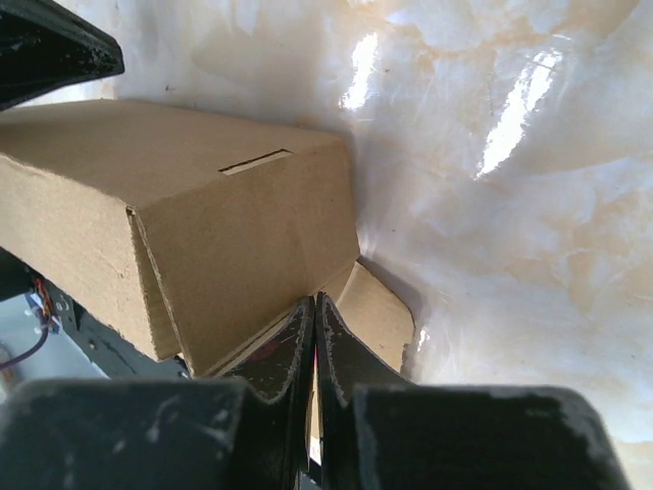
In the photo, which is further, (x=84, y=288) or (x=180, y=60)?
(x=180, y=60)

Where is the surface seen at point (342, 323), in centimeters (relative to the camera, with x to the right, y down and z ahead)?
(0.4, 2.1, 11.2)

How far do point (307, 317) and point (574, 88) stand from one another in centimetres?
10.4

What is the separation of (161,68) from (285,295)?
158mm

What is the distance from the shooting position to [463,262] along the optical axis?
0.514ft

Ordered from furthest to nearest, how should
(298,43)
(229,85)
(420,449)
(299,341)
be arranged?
(229,85) → (298,43) → (299,341) → (420,449)

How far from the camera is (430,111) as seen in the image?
144mm

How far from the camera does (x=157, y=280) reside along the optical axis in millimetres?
98

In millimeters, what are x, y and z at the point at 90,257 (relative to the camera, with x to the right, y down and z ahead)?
(-66, 3, 111)

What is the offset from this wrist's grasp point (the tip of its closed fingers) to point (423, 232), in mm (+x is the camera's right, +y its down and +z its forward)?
(43, -27, 13)

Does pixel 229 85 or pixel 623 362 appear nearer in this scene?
pixel 623 362

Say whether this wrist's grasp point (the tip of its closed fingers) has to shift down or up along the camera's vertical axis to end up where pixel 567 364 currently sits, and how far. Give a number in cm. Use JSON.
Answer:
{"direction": "down", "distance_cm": 2.3}

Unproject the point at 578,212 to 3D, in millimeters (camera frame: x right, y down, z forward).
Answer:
(81, -11, 128)

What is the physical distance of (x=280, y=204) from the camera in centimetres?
13.2

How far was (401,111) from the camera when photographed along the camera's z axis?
150 millimetres

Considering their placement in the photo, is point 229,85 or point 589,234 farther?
point 229,85

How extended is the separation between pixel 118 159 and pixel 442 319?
136mm

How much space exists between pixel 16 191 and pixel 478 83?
0.159 m

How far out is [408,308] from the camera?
17.8cm

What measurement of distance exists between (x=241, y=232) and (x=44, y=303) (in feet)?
1.501

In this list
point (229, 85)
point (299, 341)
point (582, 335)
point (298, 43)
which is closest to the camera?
point (299, 341)

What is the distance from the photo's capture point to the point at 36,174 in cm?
11.8

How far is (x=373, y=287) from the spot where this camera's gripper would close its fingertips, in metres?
0.042

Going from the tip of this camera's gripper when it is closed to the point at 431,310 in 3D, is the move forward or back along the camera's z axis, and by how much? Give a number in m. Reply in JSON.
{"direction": "forward", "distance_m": 0.024}

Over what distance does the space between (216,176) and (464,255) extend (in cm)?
9.8

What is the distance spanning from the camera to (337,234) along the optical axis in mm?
164

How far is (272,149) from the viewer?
13.8 cm
